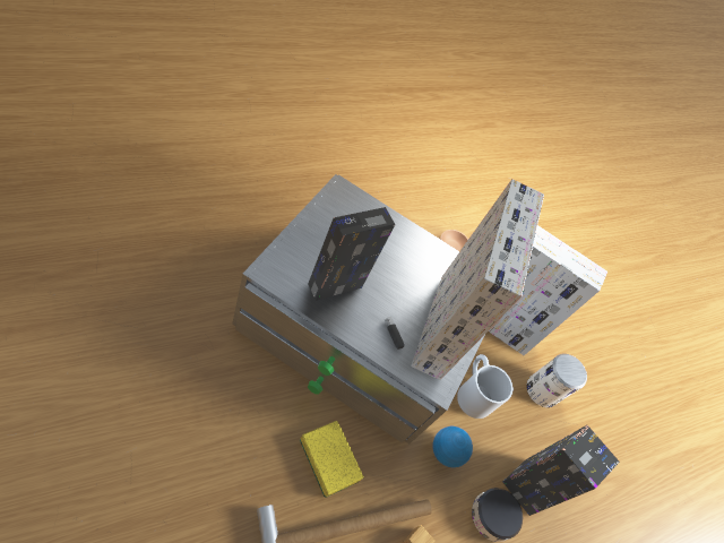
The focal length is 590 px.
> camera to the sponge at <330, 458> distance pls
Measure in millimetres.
about 997 mm
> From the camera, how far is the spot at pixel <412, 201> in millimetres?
about 1419 mm
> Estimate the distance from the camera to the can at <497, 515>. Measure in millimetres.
about 1015 mm
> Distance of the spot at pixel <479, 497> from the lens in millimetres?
about 1039 mm
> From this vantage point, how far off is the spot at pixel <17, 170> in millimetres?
about 1164 mm
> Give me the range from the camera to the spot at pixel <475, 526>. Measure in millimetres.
about 1025 mm
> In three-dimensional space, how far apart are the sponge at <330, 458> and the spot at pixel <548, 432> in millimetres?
about 461 mm
